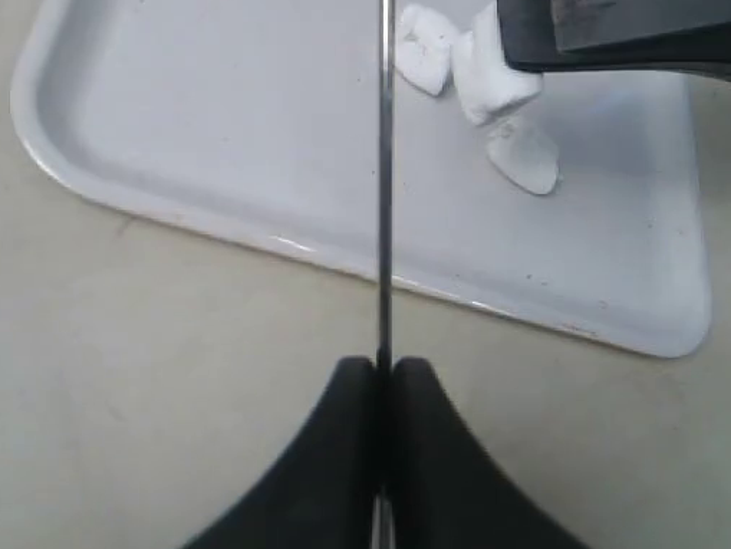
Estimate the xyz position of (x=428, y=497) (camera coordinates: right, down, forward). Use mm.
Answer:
(7, 24, 77)

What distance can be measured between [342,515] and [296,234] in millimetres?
149

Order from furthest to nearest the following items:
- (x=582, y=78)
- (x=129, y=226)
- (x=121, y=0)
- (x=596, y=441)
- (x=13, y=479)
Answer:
(x=582, y=78) > (x=596, y=441) > (x=121, y=0) > (x=129, y=226) > (x=13, y=479)

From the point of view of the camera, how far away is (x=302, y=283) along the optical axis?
8.56 inches

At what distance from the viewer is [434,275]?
235 millimetres

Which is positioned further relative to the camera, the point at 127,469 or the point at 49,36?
the point at 49,36

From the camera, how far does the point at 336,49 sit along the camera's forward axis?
250 mm

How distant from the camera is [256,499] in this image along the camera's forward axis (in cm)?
7.7

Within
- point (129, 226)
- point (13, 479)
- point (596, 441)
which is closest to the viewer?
point (13, 479)

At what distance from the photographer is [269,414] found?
0.661 ft

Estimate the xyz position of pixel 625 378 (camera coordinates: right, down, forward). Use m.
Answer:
(0.096, 0.038, 0.264)

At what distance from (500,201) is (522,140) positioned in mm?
24

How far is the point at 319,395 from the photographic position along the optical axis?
210 mm

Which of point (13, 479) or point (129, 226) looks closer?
point (13, 479)

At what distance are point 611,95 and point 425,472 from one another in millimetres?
269

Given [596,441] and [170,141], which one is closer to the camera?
[170,141]

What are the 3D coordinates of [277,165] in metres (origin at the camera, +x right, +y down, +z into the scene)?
(-0.028, -0.035, 0.225)

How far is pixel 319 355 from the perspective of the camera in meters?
0.21

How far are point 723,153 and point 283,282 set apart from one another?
23.7cm

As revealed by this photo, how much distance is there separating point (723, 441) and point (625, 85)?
0.16 m

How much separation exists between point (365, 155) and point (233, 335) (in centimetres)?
7.9

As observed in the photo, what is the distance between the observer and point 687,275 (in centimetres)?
28.9

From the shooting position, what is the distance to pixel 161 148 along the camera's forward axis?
8.26 inches
